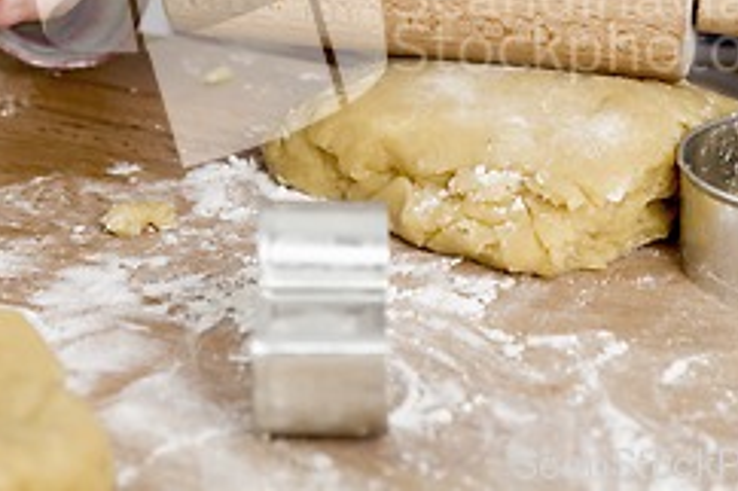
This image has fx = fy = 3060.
The dough @ (507, 160) — depth? Tell me briefly. Around 79.6 cm.
The dough @ (507, 160) — real length? Tell me briefly. close to 12.2 cm
